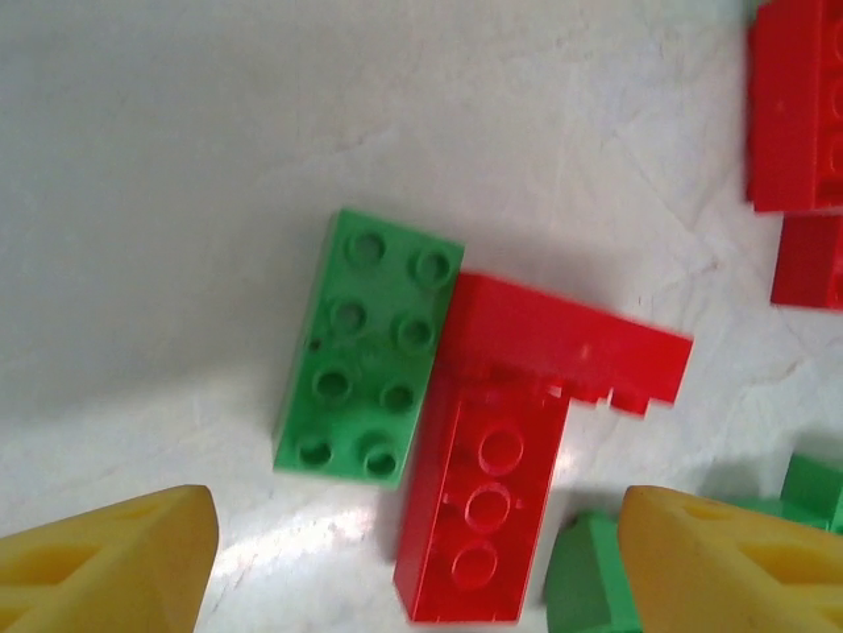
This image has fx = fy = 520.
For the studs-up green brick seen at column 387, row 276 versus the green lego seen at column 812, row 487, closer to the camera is the studs-up green brick.
